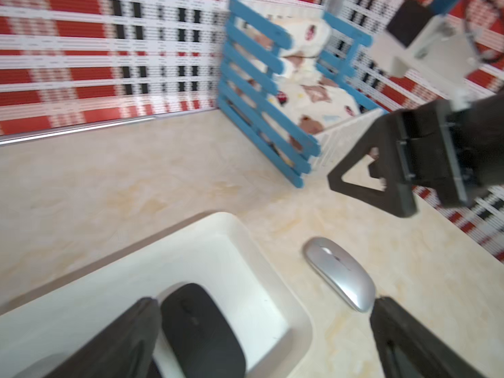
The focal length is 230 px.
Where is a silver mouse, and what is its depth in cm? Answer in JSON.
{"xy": [332, 262], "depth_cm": 33.0}
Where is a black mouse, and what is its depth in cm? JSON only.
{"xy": [199, 333], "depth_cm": 23.1}
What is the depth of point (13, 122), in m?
0.39
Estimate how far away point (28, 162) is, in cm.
34.4
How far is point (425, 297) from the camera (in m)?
0.36
